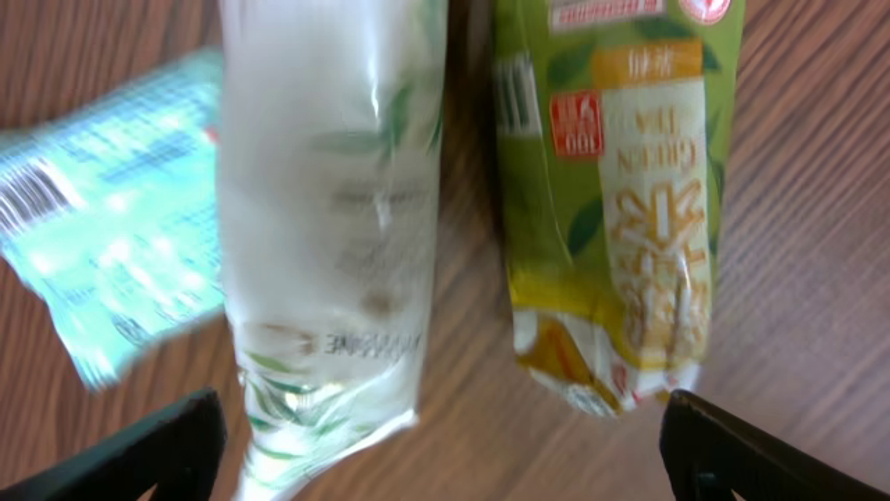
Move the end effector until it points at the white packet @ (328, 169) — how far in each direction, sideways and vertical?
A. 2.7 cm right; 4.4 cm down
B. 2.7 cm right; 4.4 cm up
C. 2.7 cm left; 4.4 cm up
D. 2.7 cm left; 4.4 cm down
C
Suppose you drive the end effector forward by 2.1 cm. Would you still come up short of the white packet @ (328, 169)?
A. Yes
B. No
A
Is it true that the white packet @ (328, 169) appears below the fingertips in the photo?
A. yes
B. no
B
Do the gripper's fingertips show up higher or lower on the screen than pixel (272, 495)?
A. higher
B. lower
A
